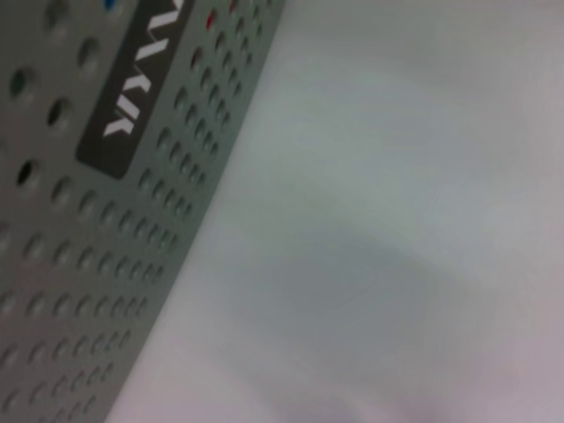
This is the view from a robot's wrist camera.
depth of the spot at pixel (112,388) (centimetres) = 17
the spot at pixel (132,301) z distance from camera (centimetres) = 15
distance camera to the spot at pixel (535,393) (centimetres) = 18
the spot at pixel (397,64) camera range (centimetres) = 20
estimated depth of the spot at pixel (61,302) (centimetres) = 11
